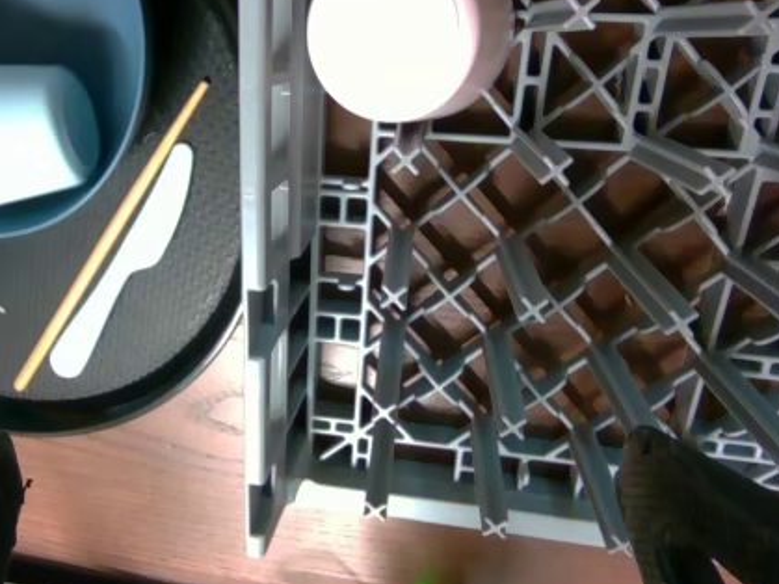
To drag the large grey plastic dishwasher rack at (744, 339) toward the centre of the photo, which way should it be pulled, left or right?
left
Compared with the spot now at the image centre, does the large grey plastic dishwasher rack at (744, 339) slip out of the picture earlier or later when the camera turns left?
earlier
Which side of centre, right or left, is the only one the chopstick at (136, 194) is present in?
left
